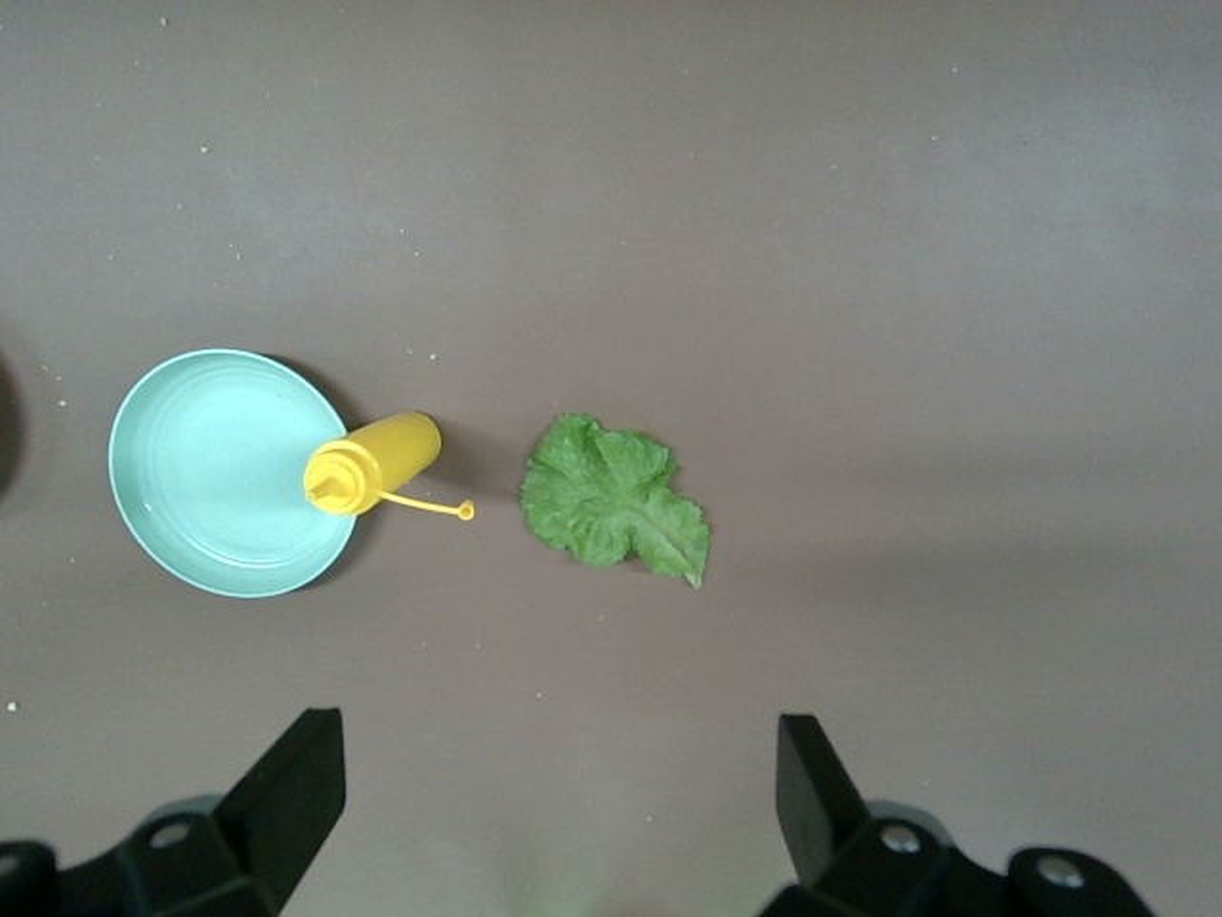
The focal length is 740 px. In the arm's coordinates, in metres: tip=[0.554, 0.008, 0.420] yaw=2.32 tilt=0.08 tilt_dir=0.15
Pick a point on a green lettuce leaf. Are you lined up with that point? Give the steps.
Green lettuce leaf: at (600, 501)
Where the gripper would land: (620, 443)
Gap right in the picture ≈ -0.016 m
Gap up in the picture ≈ -0.047 m
Picture right, in the arm's axes = (cos(yaw), sin(yaw)) = (cos(2.32), sin(2.32)) = (-0.681, 0.732)
Picture up, in the arm's axes = (-sin(yaw), cos(yaw)) = (-0.732, -0.681)
Move = gap right × picture right + gap up × picture up = -0.016 × (-0.681, 0.732) + (-0.047) × (-0.732, -0.681) = (0.045, 0.020) m
Target = tip + move = (0.554, 0.008) + (0.045, 0.020) = (0.599, 0.028) m
Length of the move = √(0.045² + 0.020²) = 0.049 m
Lined up (within 0.02 m)? 0.049 ≥ 0.02, so no
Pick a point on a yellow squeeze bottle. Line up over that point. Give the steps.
Yellow squeeze bottle: at (354, 472)
Where the gripper would land: (620, 443)
Gap right in the picture ≈ -0.153 m
Gap up in the picture ≈ 0.006 m (measured in the arm's xy plane; from this camera angle, the point appears below the landing spot)
Picture right, in the arm's axes = (cos(yaw), sin(yaw)) = (cos(2.32), sin(2.32)) = (-0.681, 0.732)
Picture up, in the arm's axes = (-sin(yaw), cos(yaw)) = (-0.732, -0.681)
Move = gap right × picture right + gap up × picture up = -0.153 × (-0.681, 0.732) + 0.006 × (-0.732, -0.681) = (0.100, -0.116) m
Target = tip + move = (0.554, 0.008) + (0.100, -0.116) = (0.654, -0.108) m
Length of the move = √(0.100² + (-0.116)²) = 0.153 m
Lined up to begin with (within 0.02 m)? 0.153 ≥ 0.02, so no
